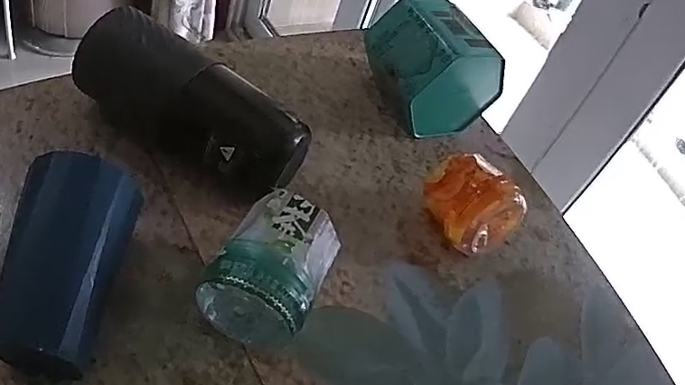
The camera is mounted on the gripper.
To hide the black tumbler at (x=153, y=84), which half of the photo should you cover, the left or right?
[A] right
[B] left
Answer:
B
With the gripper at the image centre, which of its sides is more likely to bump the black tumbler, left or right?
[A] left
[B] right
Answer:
A
